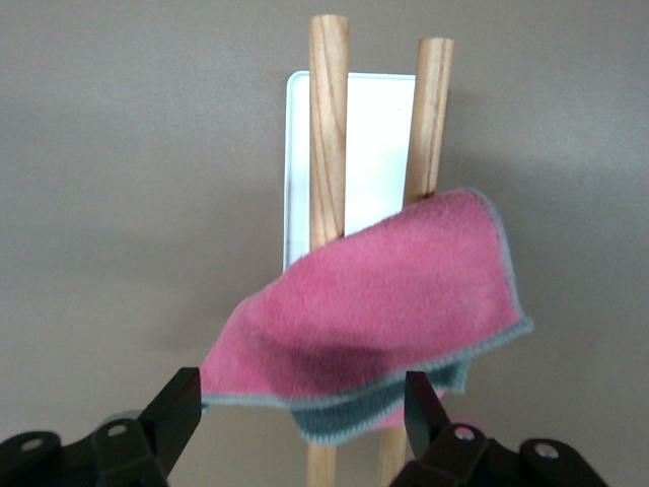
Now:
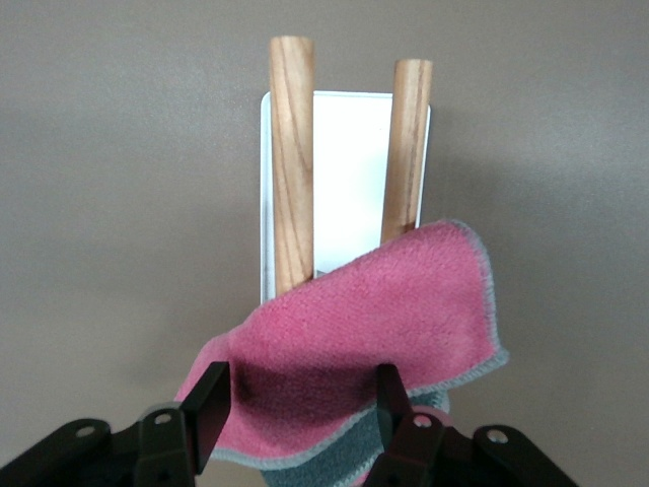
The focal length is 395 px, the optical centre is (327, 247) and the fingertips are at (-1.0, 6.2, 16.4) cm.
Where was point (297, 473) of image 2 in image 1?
[326, 413]
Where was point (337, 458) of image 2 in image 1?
[362, 401]
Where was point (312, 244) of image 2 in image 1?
[344, 205]
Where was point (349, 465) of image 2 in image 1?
[372, 408]
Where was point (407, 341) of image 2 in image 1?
[431, 299]
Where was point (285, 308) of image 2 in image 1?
[320, 261]
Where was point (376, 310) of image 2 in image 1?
[402, 267]
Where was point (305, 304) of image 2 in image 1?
[339, 258]
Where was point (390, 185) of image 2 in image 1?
[413, 154]
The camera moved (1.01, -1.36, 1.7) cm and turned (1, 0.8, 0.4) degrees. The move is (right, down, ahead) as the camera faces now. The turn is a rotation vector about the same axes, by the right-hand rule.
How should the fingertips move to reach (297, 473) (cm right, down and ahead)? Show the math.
Same point in image 1: (326, 413)
Lens distortion: small
With the camera's turn undone = (326, 413) rotated by (-1, -0.8, -0.4) degrees = (322, 421)
Parallax in y = 421 - 473 = -52 px
Pixels from centre = 421 - 247 = 174 px
Depth = (focal length × move down - pixels from centre × move ahead) / parallax = (395 × (-1.36) - 174 × 1.7) / (-52) = (-537.2 - 295.8) / (-52) = -833 / (-52) = 16.0 cm
Right of the camera = (x - centre x) × depth / focal length = (297 - 327) × 16.0 / 395 = -1.2 cm
Down from the camera = (y - centre y) × depth / focal length = (473 - 247) × 16.0 / 395 = 9.2 cm
Offset = (right, down, depth) - fingertips = (-1.2, 9.2, 16.0) - (-1.0, 6.2, 16.4) = (-0.2, 3.0, -0.4) cm
Between the fingers? no
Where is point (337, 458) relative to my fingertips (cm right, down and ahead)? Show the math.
Same point in image 1: (362, 401)
Lens distortion: small
With the camera's turn undone = (362, 401) rotated by (-1, -0.8, -0.4) degrees = (358, 409)
Parallax in y = 409 - 458 = -49 px
Pixels from centre = 409 - 247 = 162 px
Depth = (focal length × move down - pixels from centre × move ahead) / parallax = (395 × (-1.36) - 162 × 1.7) / (-49) = (-537.2 - 275.4) / (-49) = -812.6 / (-49) = 16.6 cm
Right of the camera = (x - centre x) × depth / focal length = (337 - 327) × 16.6 / 395 = 0.4 cm
Down from the camera = (y - centre y) × depth / focal length = (458 - 247) × 16.6 / 395 = 8.9 cm
Offset = (right, down, depth) - fingertips = (0.4, 8.9, 16.6) - (-1.0, 6.2, 16.4) = (1.4, 2.7, 0.2) cm
Between the fingers? no
